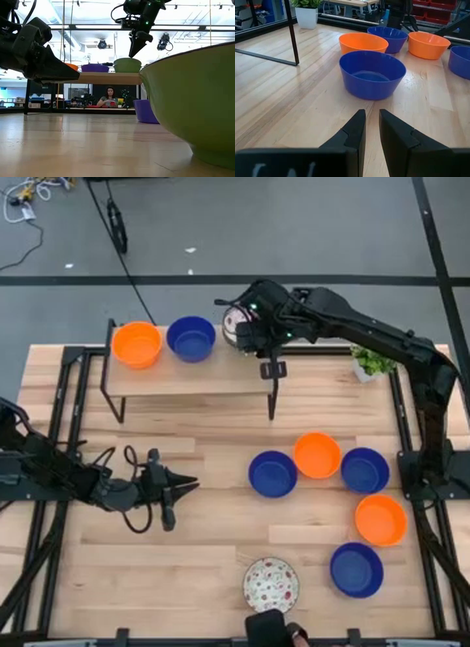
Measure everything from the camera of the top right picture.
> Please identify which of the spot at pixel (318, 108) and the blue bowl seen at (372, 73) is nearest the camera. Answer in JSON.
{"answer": "spot at pixel (318, 108)"}
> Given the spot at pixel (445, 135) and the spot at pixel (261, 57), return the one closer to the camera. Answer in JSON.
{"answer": "spot at pixel (445, 135)"}
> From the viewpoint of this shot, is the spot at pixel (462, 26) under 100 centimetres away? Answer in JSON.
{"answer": true}
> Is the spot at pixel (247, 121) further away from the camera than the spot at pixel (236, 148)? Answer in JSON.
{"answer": true}
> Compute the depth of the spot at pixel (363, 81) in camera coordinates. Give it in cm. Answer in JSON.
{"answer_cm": 24.5}
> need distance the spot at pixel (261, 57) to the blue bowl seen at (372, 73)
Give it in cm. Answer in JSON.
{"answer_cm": 25.4}
